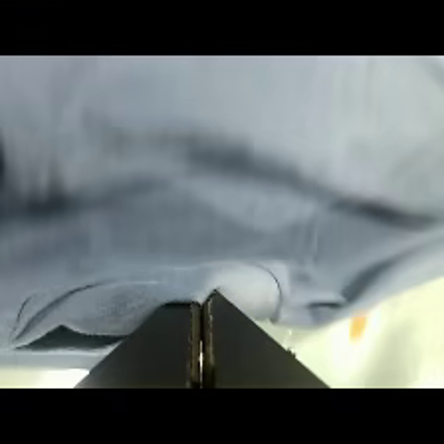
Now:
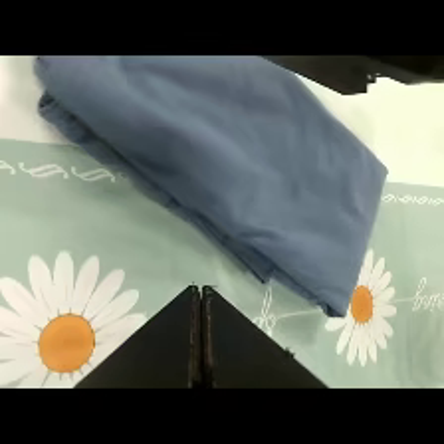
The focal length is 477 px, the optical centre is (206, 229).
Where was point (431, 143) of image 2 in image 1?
out of view
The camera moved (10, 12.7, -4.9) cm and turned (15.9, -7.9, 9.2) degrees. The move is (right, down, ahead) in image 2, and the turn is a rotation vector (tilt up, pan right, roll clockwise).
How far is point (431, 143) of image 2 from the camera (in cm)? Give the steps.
In image 1: out of view, so can't triangulate
Estimated depth ~ 59.4 cm
